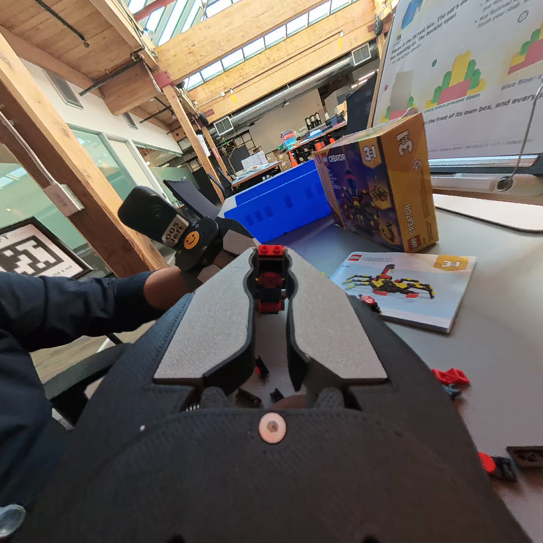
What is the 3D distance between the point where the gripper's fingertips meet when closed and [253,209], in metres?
0.35

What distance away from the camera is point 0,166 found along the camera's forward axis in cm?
230.6

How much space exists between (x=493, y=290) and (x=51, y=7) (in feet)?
16.63

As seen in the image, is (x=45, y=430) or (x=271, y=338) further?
(x=45, y=430)

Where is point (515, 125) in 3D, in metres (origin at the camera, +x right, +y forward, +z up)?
(0.204, 0.191, 0.122)

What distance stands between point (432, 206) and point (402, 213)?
36mm

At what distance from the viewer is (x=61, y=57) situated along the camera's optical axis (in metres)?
3.53

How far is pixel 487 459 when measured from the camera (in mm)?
109

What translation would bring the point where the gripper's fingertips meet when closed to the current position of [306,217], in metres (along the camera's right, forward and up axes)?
(0.079, 0.354, 0.107)

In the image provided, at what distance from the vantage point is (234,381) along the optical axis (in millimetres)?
71

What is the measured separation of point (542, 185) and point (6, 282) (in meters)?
0.61

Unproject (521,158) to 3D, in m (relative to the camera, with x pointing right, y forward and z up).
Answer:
(0.202, 0.184, 0.091)

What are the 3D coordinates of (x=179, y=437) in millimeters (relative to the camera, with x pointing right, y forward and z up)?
(-19, 48, -35)

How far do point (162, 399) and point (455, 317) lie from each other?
0.22 m

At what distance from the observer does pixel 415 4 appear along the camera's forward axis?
0.954ft

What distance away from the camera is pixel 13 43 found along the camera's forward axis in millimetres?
2815

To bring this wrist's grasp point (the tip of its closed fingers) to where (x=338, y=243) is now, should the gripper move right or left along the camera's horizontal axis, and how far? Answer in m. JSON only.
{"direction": "right", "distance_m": 0.112}

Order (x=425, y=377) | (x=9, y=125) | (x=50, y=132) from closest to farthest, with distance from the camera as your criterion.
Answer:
1. (x=425, y=377)
2. (x=9, y=125)
3. (x=50, y=132)

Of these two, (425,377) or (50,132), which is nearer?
(425,377)

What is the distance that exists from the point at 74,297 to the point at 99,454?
44.4 centimetres

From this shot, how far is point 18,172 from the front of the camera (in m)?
2.40

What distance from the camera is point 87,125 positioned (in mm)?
3658

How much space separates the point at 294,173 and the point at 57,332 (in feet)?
2.02

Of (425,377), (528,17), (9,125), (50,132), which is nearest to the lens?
(425,377)

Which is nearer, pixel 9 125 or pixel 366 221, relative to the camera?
pixel 366 221

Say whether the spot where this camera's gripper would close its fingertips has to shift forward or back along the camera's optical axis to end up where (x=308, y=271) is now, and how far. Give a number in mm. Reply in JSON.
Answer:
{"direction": "back", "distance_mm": 43}

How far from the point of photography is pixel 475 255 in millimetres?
230
